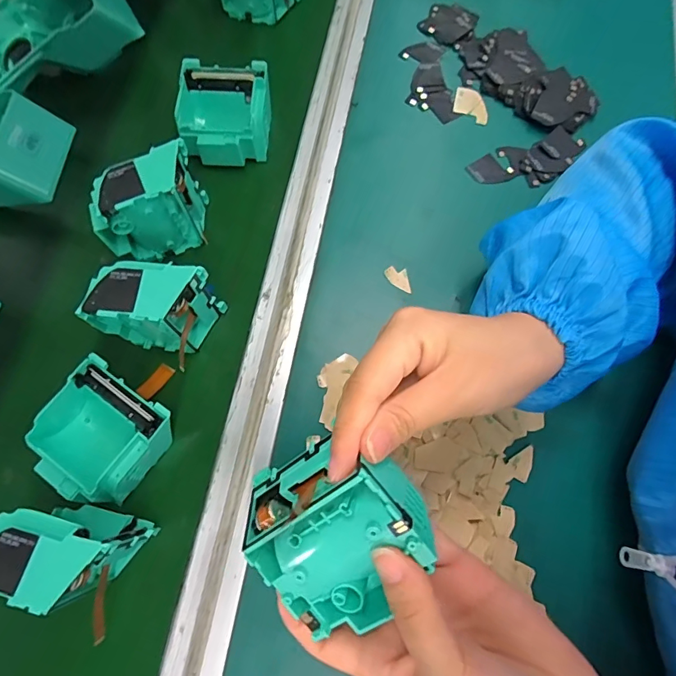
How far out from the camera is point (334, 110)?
39.9 cm

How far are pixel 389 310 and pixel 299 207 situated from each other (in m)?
0.118

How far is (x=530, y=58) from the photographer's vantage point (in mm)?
407

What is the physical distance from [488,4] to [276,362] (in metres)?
0.458

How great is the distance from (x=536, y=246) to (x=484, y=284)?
37mm

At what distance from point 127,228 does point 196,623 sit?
272 millimetres

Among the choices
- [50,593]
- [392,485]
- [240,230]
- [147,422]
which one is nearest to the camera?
[392,485]

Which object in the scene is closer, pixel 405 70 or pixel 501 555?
pixel 501 555

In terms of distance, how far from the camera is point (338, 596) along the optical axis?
7.81 inches

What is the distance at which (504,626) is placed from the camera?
192 mm

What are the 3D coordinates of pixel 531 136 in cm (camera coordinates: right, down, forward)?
(17.6, -18.2, 39.2)

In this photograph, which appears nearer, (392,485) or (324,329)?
(392,485)

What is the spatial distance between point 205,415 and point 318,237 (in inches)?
6.67

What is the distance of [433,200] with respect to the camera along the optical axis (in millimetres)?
375

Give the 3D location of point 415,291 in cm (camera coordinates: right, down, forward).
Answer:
(6.2, -3.8, 34.7)

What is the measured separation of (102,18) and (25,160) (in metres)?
0.147

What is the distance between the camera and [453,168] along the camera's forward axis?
380 millimetres

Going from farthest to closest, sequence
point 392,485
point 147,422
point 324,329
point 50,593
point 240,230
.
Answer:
point 240,230, point 324,329, point 147,422, point 50,593, point 392,485

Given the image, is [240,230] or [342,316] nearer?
[342,316]

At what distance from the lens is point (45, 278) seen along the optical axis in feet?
1.204

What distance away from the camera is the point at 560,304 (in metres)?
0.221

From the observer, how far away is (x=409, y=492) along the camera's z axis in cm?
19.9

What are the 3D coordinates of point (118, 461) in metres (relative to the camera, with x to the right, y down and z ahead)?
(-0.141, 0.079, 0.278)
